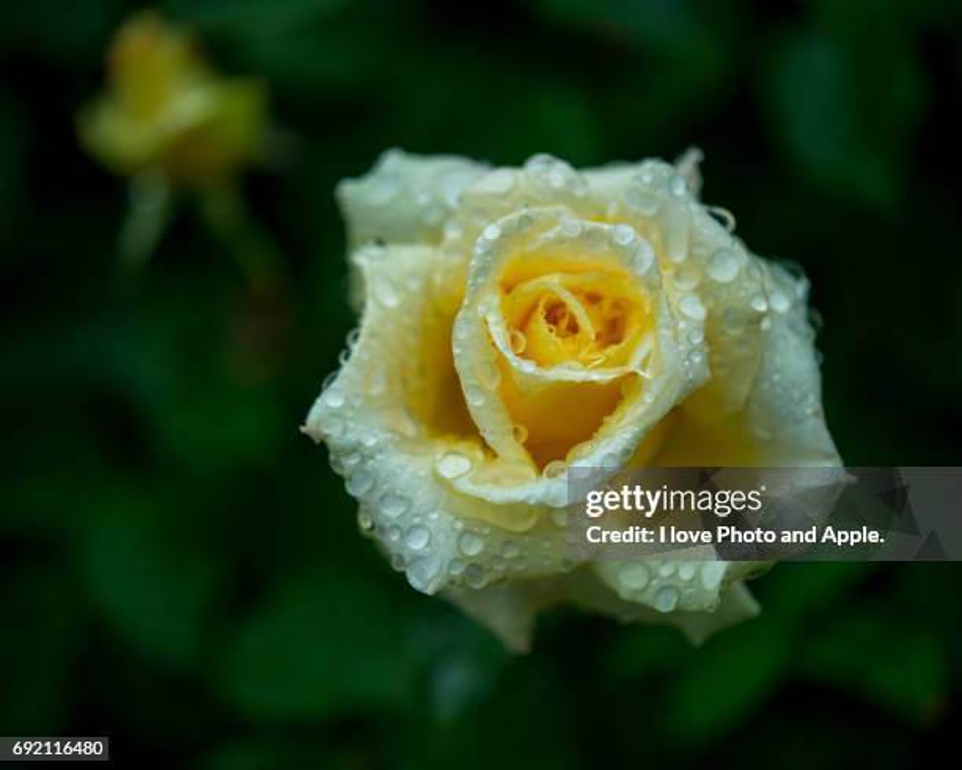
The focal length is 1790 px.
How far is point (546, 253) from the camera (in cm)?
29.0
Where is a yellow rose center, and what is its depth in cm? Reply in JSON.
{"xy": [569, 337], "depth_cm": 28.7}
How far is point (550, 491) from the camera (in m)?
0.271
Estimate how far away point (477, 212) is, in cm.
30.0
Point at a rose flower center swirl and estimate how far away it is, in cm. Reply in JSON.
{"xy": [561, 341], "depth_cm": 28.5}
